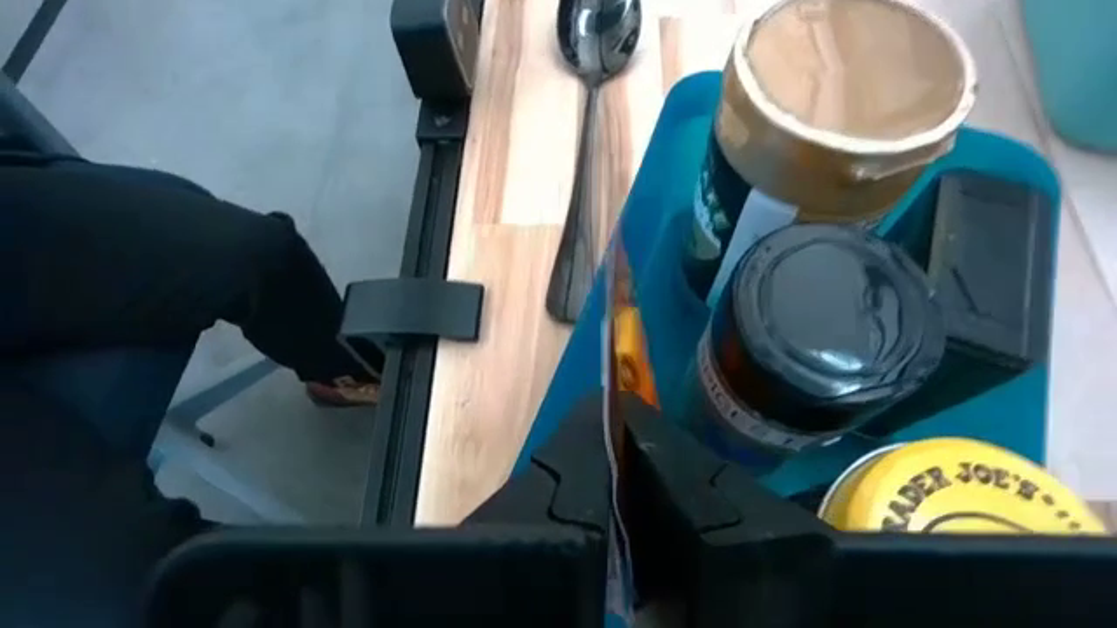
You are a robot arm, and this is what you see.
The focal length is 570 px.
Question: What does the black lid at (840, 320) measure across?
Answer: Just about 4.2 cm.

Question: What depth would a depth sensor at the camera report for the black lid at (840, 320)?
Answer: About 11.7 cm.

Question: How far from the camera would you say the yellow lid at (939, 485) is?
Answer: It's 10.0 cm away.

Question: Now find how far the teal tray at (1002, 417) is from the black lid at (840, 320).
Answer: Roughly 8.1 cm in a straight line.

